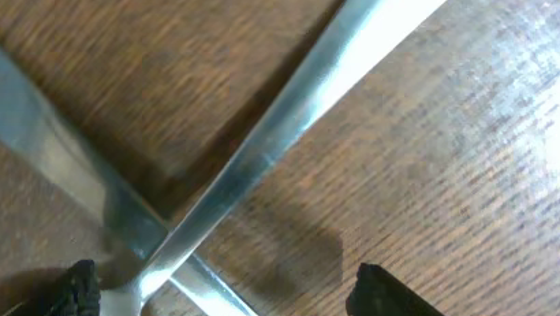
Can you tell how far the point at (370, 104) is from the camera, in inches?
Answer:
4 inches from the camera.
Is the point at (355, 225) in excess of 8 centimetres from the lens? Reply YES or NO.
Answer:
YES
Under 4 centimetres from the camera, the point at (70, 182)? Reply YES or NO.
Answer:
NO
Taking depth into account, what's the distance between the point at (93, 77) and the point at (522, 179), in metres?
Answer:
Somewhere around 0.09 metres.
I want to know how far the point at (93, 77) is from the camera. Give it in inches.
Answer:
3 inches.
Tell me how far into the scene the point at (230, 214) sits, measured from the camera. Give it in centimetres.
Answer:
Looks like 10 centimetres.
